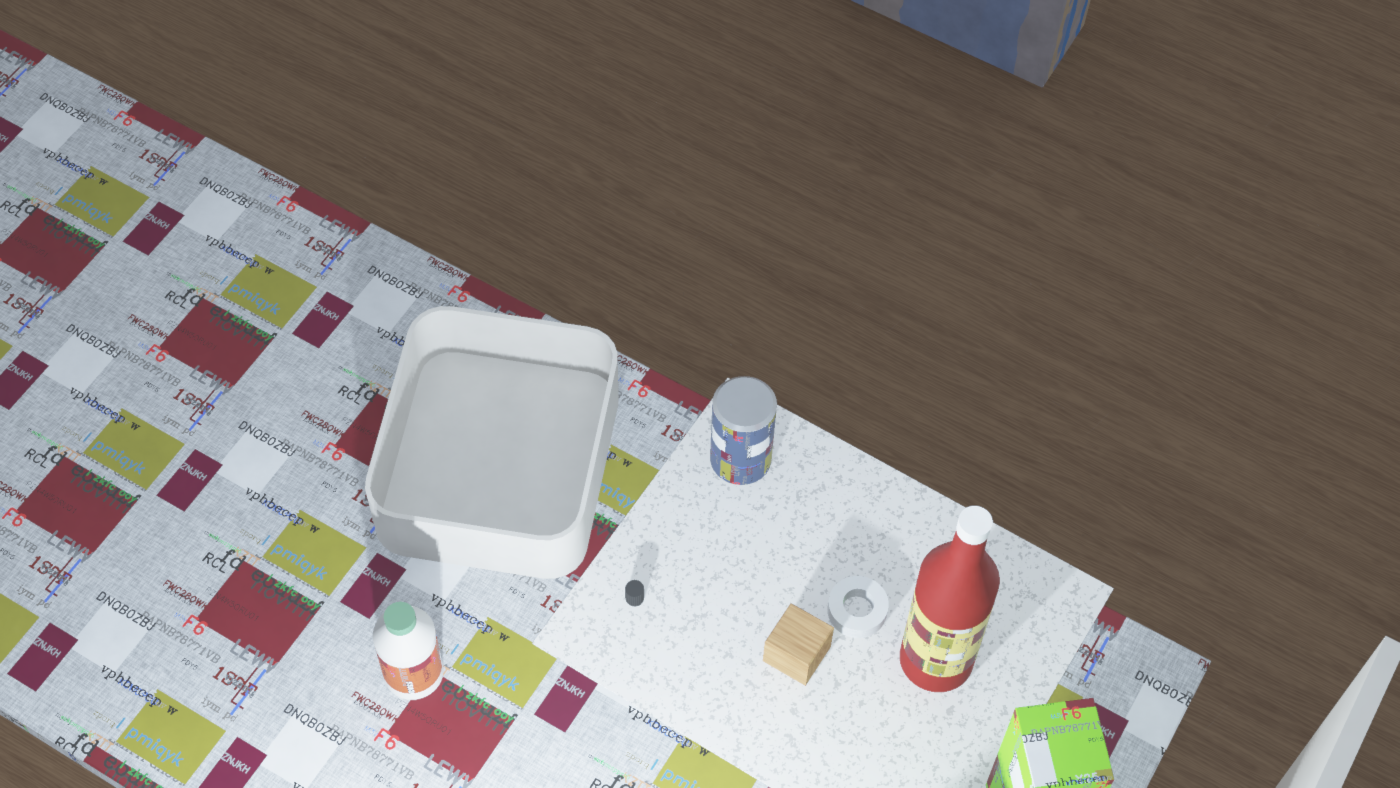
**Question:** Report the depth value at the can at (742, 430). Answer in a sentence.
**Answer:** The range from the camera to the can at (742, 430) is 2.10 m.

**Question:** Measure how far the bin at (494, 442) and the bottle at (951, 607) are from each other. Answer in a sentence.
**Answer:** From the bin at (494, 442) to the bottle at (951, 607) it is 0.56 m.

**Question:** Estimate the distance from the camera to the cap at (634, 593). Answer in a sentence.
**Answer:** The camera is separated from the cap at (634, 593) by 2.11 m.

